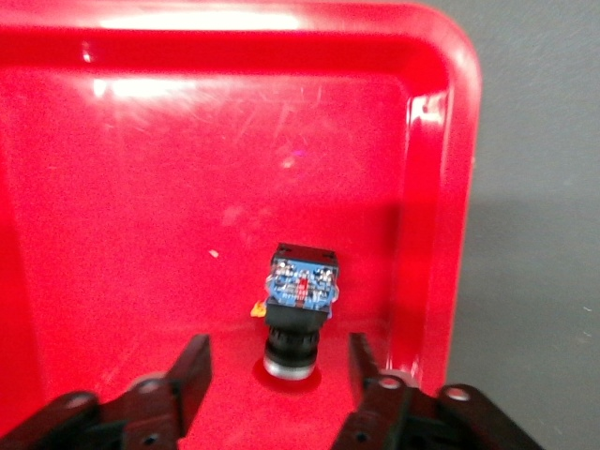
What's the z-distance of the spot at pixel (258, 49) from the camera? 173 millimeters.
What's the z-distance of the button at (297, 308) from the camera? 186 millimeters.
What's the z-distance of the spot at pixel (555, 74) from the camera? 188 millimeters.
